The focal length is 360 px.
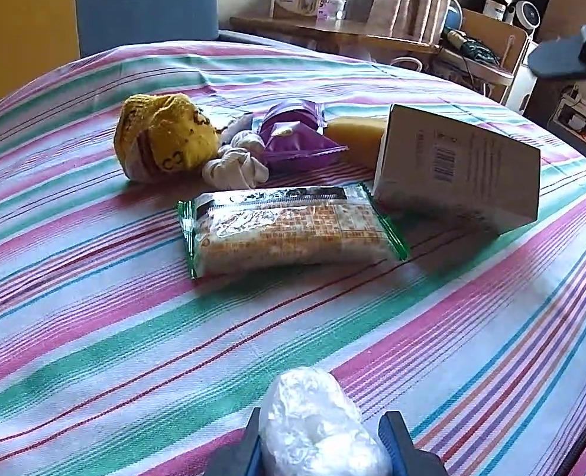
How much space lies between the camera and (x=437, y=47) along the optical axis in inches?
42.67

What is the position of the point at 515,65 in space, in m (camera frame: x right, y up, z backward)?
(1.167, 1.051, -1.599)

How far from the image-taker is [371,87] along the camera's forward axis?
18.90 inches

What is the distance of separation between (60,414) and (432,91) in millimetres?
619

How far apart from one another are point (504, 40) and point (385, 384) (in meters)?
2.198

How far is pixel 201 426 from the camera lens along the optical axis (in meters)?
0.110

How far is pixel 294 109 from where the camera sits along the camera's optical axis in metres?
0.271

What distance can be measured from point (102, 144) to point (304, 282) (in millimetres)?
240

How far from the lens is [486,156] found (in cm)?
18.8

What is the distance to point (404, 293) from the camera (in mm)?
172

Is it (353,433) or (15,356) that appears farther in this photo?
(15,356)

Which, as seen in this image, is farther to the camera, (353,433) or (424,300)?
(424,300)

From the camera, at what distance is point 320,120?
0.904 ft

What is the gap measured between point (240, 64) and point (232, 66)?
0.046ft

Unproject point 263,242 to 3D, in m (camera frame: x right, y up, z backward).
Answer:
(-0.013, -0.002, -0.165)

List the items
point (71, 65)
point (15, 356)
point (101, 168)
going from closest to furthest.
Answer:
point (15, 356) → point (101, 168) → point (71, 65)

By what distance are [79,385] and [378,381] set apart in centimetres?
12.0

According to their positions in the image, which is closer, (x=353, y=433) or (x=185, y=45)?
(x=353, y=433)

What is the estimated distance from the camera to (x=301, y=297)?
164mm

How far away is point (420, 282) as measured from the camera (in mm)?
180

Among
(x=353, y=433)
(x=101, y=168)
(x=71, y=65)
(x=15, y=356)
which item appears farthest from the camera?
(x=71, y=65)

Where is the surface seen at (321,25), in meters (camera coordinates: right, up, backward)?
(0.068, 0.651, -0.965)

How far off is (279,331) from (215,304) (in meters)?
0.032
